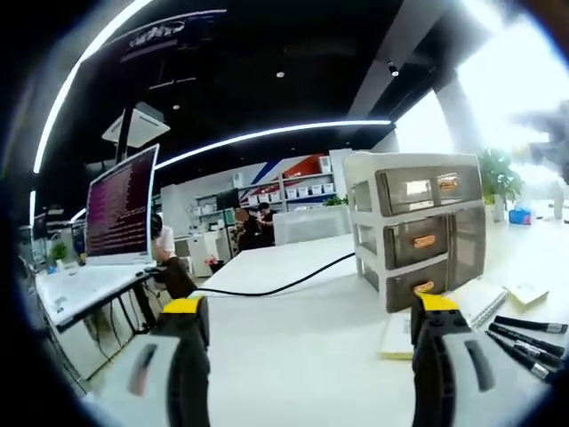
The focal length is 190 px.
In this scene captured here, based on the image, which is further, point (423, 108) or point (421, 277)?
point (423, 108)

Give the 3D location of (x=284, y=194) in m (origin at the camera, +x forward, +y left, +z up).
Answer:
(5.156, 0.506, 0.682)

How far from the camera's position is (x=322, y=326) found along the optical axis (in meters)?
0.24

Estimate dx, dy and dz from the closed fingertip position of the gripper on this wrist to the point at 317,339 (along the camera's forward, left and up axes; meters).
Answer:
(0.090, -0.022, -0.111)

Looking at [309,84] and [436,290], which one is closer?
[436,290]

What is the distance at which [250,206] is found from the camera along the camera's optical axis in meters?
5.13

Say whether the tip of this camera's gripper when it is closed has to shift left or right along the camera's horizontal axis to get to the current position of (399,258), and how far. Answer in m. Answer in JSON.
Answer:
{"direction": "right", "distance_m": 0.130}

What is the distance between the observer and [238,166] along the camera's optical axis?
502.5 centimetres

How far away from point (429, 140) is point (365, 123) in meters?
1.49

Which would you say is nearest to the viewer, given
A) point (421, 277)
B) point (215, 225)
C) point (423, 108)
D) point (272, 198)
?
point (421, 277)

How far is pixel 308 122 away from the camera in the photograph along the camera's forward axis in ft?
11.74

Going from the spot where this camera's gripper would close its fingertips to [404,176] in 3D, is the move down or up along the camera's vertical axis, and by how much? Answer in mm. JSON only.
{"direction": "up", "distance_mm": 106}

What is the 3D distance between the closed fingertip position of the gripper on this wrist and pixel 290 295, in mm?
270

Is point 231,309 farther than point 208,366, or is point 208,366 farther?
point 231,309

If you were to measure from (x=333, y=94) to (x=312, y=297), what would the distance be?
11.237 feet

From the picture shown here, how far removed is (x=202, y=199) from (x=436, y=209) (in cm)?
537.0

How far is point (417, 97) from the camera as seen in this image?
2461 mm

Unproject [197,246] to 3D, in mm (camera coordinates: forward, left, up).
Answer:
(2774, 1771, -467)

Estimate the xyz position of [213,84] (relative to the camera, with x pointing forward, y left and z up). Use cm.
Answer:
(192.3, 126.9, 191.2)

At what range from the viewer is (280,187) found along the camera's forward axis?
16.849 feet

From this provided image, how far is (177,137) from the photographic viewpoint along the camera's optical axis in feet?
9.72

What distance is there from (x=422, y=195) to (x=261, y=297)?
35.8 cm

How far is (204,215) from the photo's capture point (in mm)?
4609

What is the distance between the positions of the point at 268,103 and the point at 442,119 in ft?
9.77

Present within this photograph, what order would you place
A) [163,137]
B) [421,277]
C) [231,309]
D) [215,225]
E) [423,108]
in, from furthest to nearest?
[215,225] > [163,137] > [423,108] > [231,309] > [421,277]

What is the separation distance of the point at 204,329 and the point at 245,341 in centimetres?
18.8

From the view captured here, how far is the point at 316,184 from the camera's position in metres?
5.21
